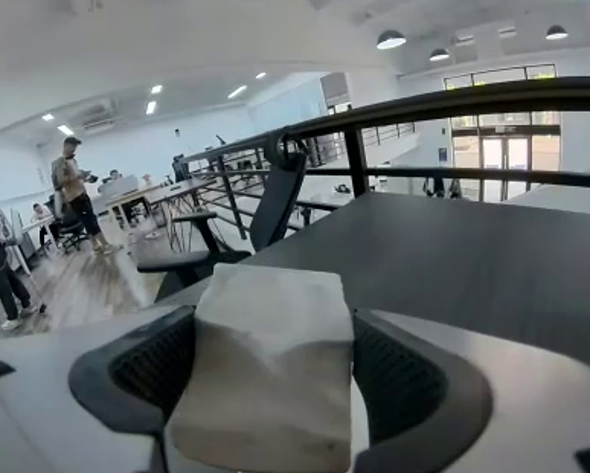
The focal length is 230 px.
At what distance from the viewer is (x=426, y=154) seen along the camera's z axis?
6772 millimetres

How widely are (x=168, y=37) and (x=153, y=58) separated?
433mm

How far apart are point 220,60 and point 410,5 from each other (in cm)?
451.7

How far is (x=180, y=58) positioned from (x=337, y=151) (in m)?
4.307

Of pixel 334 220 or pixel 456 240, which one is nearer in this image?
pixel 456 240

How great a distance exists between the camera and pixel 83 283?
211.6cm

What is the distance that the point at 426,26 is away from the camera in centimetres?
404.9

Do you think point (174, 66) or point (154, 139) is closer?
point (174, 66)

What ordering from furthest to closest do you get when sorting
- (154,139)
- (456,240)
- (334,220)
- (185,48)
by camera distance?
(154,139) → (185,48) → (334,220) → (456,240)

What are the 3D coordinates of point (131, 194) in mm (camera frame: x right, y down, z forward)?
(-2237, -522, 2694)

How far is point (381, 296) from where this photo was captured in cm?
31.2

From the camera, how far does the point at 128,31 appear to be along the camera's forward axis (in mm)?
1981

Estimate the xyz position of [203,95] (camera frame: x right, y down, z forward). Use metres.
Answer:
(-2.573, -3.944, 5.443)

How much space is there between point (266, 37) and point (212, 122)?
3210mm

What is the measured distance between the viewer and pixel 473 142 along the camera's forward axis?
19.755 feet

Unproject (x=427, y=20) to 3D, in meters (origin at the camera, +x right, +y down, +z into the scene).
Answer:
(3.434, -5.127, 3.810)

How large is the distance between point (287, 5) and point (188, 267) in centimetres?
522.0

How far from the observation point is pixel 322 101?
17.360 ft

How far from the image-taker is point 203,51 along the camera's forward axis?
2703 mm

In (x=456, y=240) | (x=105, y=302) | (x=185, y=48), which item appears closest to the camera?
(x=456, y=240)

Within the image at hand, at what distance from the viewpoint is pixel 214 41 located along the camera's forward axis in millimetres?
2742

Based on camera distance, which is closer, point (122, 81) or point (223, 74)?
point (122, 81)

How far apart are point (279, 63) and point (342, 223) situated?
4343 millimetres
